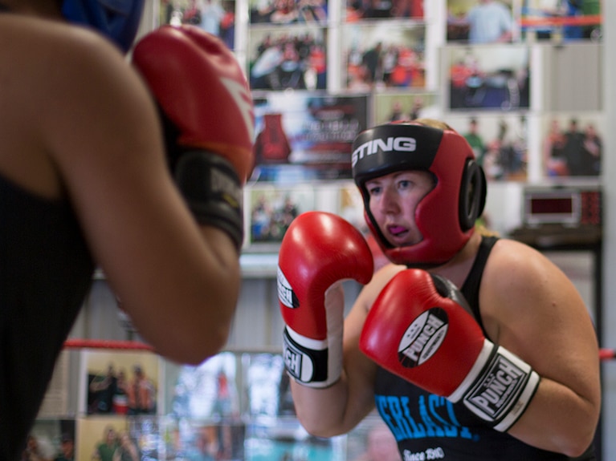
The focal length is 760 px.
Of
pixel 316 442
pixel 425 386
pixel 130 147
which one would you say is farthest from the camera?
pixel 316 442

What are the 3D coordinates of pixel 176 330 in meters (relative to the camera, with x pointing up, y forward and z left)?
(-0.09, 0.69, 0.12)

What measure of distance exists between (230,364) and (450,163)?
2600mm

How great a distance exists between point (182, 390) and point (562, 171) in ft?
7.39

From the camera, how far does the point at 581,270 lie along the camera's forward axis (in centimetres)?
368

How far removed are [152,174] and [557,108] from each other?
3579 millimetres

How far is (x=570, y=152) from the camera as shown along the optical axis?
386 cm

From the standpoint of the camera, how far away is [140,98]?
0.67m

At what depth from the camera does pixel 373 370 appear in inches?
67.8

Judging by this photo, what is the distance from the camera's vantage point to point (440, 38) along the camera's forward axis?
13.4ft

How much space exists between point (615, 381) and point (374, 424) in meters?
1.23

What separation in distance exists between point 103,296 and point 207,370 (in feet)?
2.54

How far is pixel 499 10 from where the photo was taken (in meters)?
4.01

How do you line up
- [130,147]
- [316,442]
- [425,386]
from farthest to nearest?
[316,442] → [425,386] → [130,147]

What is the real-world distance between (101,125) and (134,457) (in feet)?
11.2

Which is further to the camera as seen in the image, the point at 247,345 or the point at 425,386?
the point at 247,345

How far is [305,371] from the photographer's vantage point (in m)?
1.55

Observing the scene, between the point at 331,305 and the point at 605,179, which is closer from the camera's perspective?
the point at 331,305

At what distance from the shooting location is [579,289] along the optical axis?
12.1ft

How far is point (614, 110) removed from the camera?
3.82 metres

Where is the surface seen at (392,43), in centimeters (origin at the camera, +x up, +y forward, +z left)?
(101, 412, -46)

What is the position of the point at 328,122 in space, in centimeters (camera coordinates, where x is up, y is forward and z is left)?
(59, 412, -11)

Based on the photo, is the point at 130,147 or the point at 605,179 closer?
the point at 130,147
